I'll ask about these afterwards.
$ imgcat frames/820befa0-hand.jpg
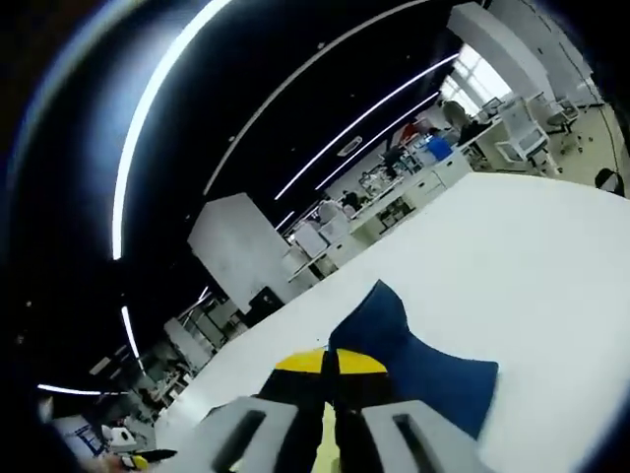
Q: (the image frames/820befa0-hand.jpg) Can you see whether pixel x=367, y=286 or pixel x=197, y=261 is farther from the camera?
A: Pixel x=197, y=261
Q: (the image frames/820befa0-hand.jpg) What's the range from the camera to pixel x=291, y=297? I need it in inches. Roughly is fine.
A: 116 inches
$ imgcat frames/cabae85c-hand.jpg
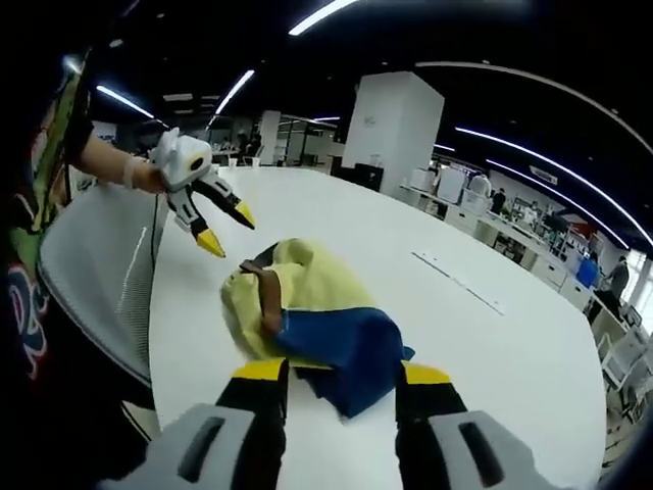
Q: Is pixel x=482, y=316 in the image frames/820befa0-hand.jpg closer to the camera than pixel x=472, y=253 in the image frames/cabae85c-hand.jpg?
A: Yes
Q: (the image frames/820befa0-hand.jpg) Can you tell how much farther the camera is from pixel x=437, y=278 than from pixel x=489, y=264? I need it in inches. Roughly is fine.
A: 4 inches
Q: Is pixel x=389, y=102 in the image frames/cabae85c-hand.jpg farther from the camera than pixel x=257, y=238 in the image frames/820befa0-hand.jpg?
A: No
